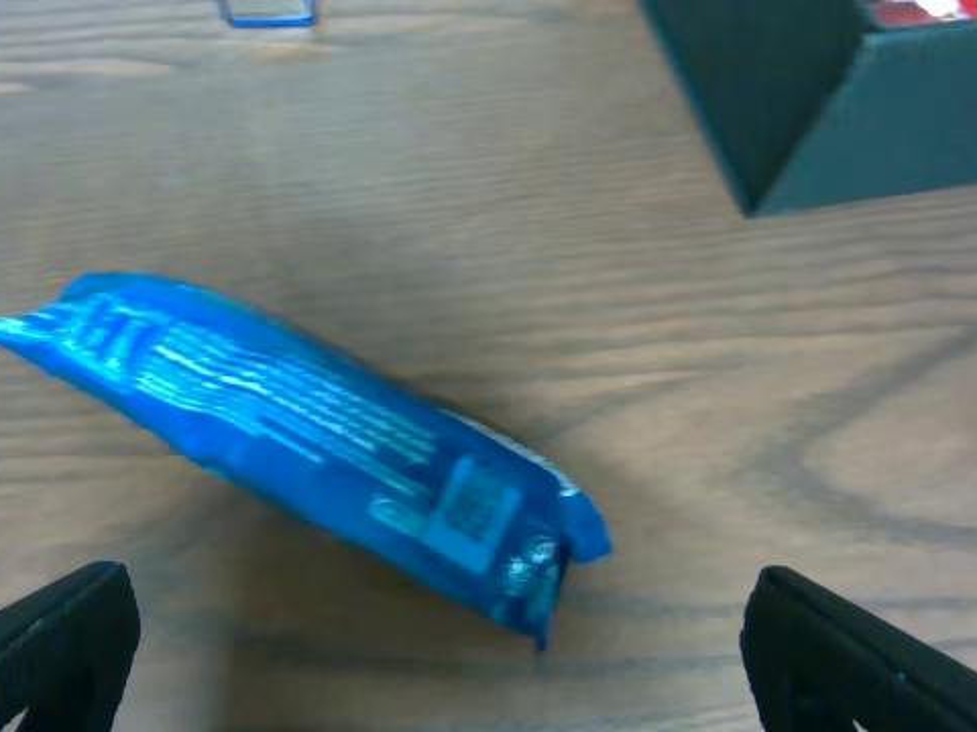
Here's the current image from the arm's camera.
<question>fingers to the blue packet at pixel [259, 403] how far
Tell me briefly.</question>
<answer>94 mm away.</answer>
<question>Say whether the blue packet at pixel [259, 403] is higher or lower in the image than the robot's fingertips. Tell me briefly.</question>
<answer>The blue packet at pixel [259, 403] is higher in the image.</answer>
